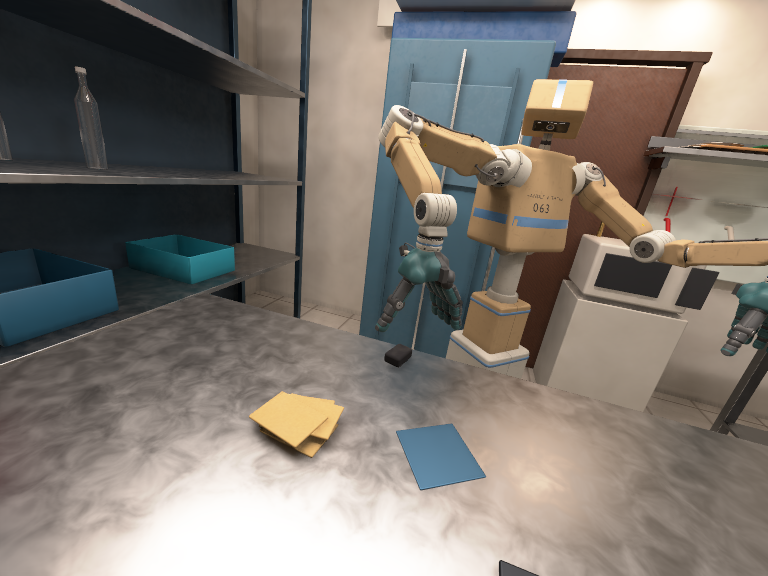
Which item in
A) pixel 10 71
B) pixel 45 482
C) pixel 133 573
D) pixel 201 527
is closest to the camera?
pixel 133 573

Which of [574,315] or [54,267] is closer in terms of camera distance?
[54,267]

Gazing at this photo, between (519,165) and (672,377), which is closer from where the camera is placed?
(519,165)

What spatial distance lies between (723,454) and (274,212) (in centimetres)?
318.1

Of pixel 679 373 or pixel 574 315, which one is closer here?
pixel 574 315

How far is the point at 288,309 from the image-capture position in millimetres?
3052

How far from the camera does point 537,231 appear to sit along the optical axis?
1.128 m

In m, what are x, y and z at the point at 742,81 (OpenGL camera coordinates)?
(2.095, 1.207, -1.855)

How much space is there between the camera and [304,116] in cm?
215.3

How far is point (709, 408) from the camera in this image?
2.358 meters

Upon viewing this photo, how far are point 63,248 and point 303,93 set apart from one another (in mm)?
1600

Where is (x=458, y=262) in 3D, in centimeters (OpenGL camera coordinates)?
(43.9, 15.0, -187.0)

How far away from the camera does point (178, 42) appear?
1321mm

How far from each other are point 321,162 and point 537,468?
2.746 m

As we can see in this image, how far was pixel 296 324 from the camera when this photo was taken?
3.342 ft

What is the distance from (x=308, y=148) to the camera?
278.3 centimetres

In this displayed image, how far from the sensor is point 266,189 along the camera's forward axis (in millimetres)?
3028

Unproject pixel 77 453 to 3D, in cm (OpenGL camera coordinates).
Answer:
(-50.0, -27.0, -51.8)

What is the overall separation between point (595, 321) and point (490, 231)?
1205 millimetres

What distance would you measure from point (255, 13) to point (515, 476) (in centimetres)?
350.1

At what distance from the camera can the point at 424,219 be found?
26.58 inches

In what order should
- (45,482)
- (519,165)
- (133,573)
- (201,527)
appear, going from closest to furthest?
(133,573)
(201,527)
(45,482)
(519,165)

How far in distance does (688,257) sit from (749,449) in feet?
1.793
